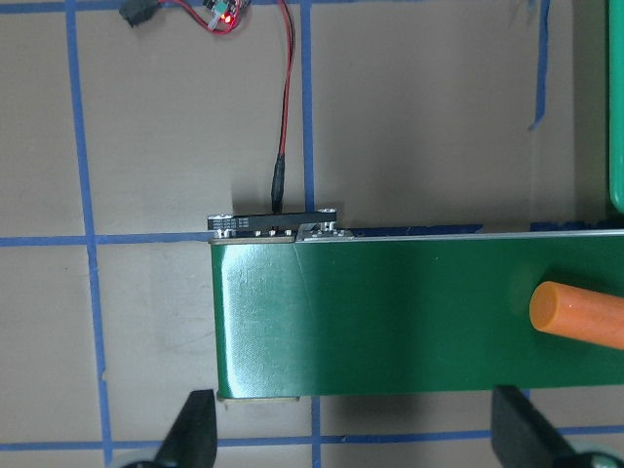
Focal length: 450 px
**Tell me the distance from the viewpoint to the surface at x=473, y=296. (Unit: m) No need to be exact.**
Around 0.43 meters.

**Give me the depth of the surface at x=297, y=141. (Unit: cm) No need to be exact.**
Around 48 centimeters.

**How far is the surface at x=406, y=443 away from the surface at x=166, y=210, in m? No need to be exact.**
Around 0.38 meters.

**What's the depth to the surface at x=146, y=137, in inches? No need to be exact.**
Around 19 inches.

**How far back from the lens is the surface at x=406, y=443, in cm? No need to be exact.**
Around 52 centimeters.

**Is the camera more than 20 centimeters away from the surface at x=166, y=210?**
Yes.

